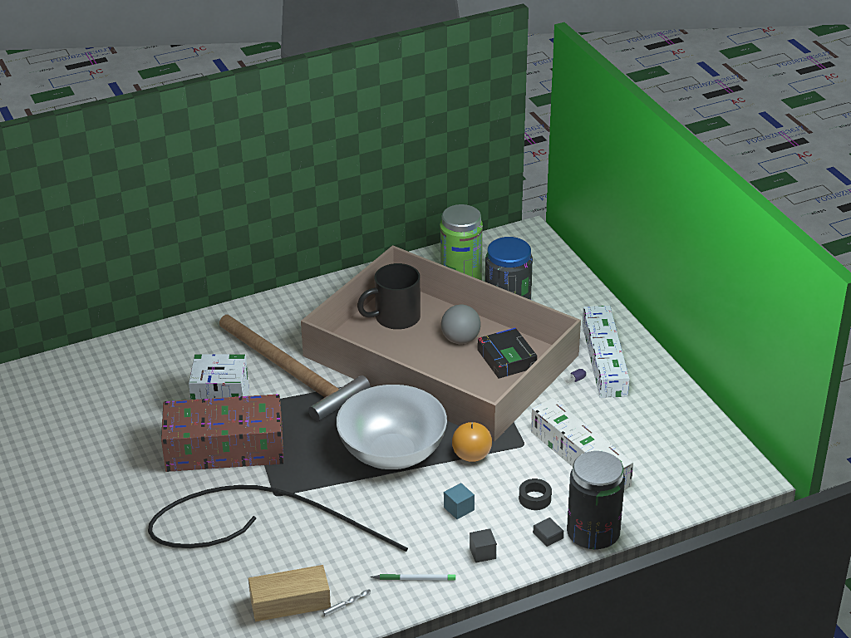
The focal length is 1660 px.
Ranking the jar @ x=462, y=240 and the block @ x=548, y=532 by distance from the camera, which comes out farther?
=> the jar
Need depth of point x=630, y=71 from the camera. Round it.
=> 481 centimetres
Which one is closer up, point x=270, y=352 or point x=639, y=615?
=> point x=639, y=615
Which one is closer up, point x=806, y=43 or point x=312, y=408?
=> point x=312, y=408
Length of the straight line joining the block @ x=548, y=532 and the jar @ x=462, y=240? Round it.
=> 61 centimetres
